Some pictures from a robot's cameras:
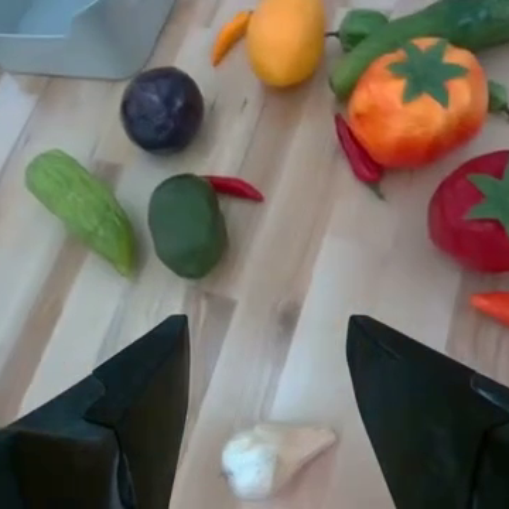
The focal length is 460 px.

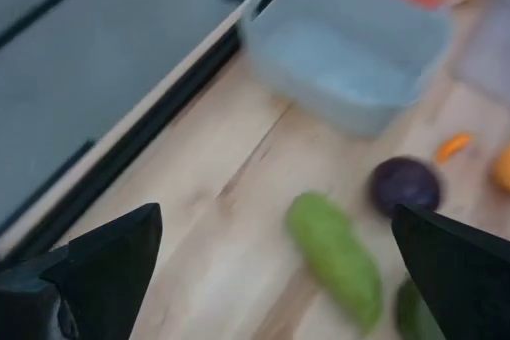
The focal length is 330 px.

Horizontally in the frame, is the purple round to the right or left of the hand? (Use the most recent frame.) right
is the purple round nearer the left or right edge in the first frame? left
